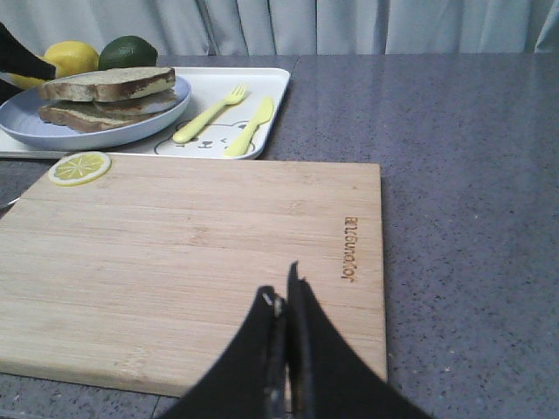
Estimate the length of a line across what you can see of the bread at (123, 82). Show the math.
Physical size: about 16.2 cm
Edges: (39, 96), (174, 75)
Size in the image = sqrt((174 - 39)^2 + (96 - 75)^2) = 137 px
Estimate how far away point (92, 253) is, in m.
0.33
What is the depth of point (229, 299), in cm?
28.5
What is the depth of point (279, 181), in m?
0.39
